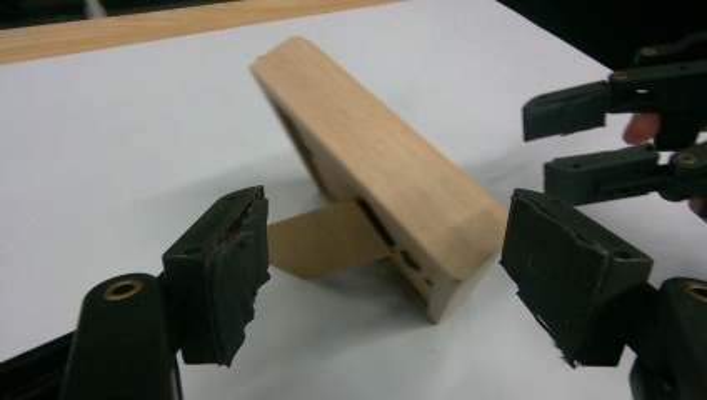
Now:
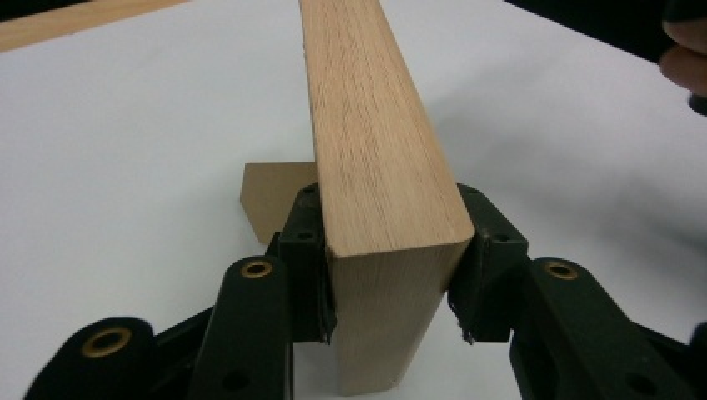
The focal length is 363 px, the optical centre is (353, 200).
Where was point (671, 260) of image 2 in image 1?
out of view
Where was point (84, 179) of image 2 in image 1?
[234, 150]
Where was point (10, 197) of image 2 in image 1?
[183, 154]
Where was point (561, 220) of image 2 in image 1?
hidden
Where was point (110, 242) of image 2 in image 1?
hidden
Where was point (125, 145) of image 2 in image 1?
[265, 129]
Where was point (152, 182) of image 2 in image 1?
[286, 162]
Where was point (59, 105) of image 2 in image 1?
[214, 87]
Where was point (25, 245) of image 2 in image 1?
[195, 193]
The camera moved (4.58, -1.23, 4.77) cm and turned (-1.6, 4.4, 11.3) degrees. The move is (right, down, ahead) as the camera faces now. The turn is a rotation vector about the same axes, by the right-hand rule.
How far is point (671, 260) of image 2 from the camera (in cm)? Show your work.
Match in image 1: out of view, so can't triangulate
Estimated depth ≈ 22.1 cm
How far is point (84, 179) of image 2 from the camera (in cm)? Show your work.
Match in image 1: (234, 150)
Lens distortion: small
Corrected for the turn = (234, 150) rotated by (1.6, -4.4, -11.3) degrees = (193, 166)
Shift in x = 193 − 84 = 109 px
Pixels from centre = 193 − 353 = -160 px
Depth = (focal length × move right − pixels from centre × move ahead) / shift = (363 × 4.58 − (-160) × 4.77) / 109 = (1662.54 − (-763.2)) / 109 = 2425.74 / 109 = 22.3 cm
